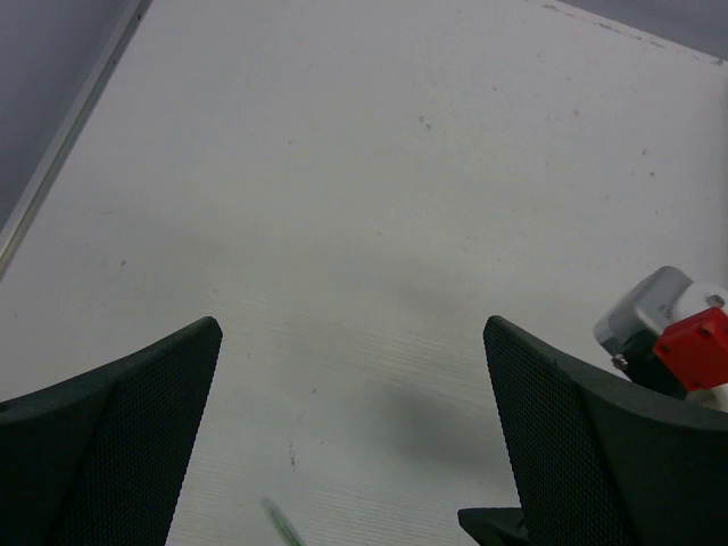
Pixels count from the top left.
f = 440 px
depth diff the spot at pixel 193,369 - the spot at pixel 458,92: -34.0 cm
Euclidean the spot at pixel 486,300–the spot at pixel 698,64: 44.1 cm
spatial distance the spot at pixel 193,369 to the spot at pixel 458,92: 43.2 cm
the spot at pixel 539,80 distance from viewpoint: 49.5 cm
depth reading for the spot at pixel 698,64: 54.8 cm
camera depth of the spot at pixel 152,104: 40.9 cm
